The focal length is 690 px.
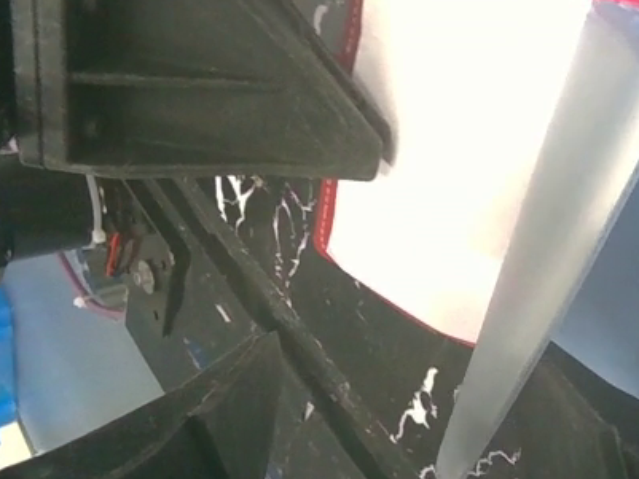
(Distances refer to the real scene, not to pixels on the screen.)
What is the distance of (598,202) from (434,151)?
0.081 meters

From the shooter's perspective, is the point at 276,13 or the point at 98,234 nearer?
the point at 276,13

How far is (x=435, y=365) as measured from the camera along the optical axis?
0.225m

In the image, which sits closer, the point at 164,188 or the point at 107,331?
the point at 164,188

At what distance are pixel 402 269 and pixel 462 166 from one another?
43mm

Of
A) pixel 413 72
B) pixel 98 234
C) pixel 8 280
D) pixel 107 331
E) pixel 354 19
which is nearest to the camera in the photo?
pixel 413 72

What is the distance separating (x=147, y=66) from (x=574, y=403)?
12.2 cm

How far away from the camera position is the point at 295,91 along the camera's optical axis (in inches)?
6.87

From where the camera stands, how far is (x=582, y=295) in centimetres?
15.9

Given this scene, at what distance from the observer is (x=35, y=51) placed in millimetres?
151

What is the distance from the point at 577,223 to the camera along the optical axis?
0.371 feet

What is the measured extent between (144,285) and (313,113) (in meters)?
0.257

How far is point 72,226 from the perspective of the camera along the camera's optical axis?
0.412 metres

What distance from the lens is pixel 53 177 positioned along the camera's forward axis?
40.2 centimetres

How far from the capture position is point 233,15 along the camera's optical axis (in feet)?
0.534

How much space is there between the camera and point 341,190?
8.78 inches

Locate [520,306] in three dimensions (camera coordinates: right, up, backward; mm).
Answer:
(39, -13, -129)

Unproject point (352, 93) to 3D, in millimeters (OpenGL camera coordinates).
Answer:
(9, 38, -182)

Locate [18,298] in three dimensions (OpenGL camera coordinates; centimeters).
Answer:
(-29.8, -5.9, -72.8)

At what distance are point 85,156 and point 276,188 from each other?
0.395 feet

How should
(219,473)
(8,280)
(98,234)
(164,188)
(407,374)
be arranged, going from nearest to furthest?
(219,473)
(407,374)
(164,188)
(98,234)
(8,280)

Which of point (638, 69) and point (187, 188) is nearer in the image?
point (638, 69)

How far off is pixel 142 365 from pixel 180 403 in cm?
37.9
